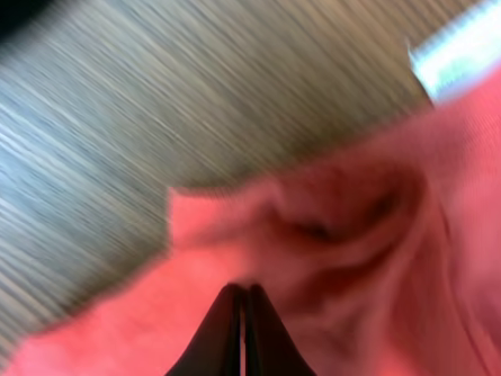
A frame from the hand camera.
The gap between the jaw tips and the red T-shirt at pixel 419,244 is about 5.9 centimeters.
